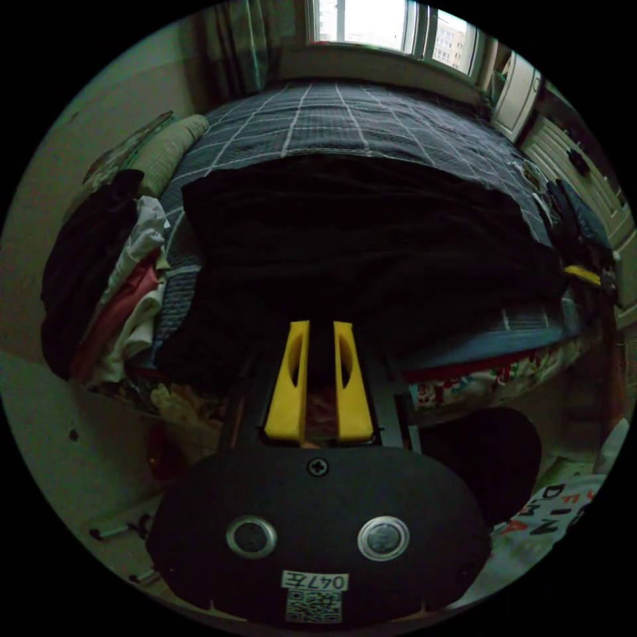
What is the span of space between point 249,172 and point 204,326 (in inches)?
10.15

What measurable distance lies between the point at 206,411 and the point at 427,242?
0.384m

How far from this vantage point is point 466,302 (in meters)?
0.214

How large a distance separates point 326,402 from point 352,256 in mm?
173

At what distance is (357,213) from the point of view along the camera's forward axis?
224mm

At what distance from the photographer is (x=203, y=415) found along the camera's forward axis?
0.673ft

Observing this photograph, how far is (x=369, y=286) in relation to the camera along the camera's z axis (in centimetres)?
20.9

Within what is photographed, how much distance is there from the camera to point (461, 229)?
0.773 feet

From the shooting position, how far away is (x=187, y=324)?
0.193 m

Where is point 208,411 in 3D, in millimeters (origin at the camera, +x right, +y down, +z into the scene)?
(-148, 115, 204)

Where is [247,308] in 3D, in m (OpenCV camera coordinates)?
(-0.080, -0.017, 0.194)

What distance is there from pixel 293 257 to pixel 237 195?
0.480ft

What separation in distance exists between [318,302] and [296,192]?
6.75 inches

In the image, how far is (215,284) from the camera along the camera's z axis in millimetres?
194

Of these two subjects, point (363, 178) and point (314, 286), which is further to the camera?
point (363, 178)

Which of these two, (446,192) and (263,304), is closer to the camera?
(263,304)

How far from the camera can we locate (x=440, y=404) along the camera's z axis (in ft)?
0.700

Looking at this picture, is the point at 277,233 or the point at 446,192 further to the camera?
the point at 446,192

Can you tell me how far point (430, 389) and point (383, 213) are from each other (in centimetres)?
24.8

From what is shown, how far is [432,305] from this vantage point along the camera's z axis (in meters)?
0.212

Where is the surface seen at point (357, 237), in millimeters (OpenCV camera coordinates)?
(49, -110, 223)
